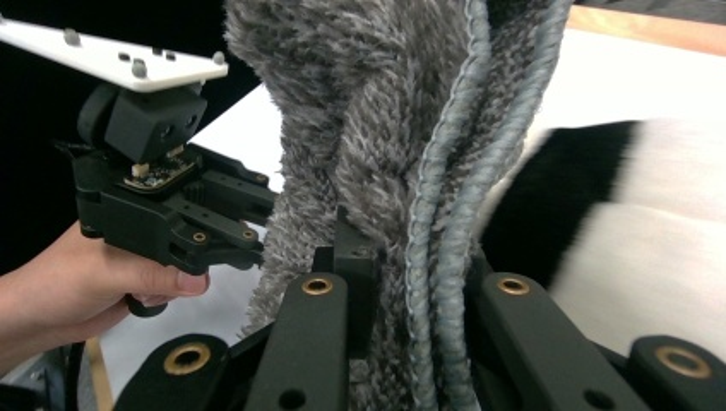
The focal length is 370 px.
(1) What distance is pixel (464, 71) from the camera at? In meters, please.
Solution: I'd estimate 0.074 m.
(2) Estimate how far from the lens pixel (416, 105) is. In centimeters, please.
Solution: Somewhere near 8.2 cm.
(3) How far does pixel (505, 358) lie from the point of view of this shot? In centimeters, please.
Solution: Looks like 6.0 cm.
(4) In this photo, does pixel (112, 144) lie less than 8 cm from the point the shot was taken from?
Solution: No.
